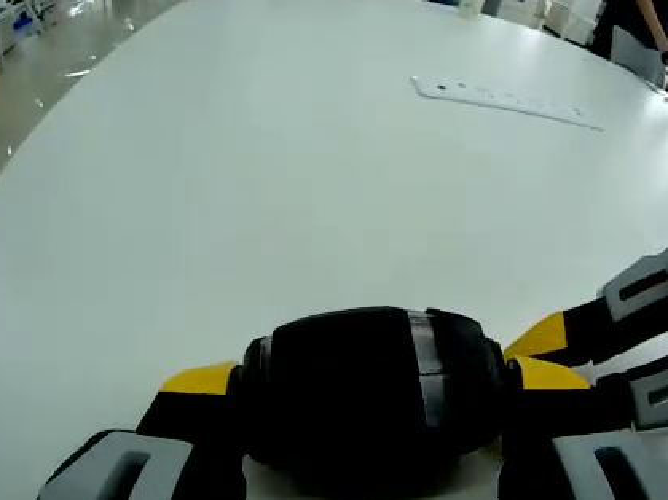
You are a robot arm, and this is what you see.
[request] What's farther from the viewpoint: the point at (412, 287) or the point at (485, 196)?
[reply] The point at (485, 196)
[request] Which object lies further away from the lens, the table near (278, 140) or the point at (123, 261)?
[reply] The table near (278, 140)
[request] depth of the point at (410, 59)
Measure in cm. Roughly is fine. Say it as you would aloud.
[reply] Forty centimetres
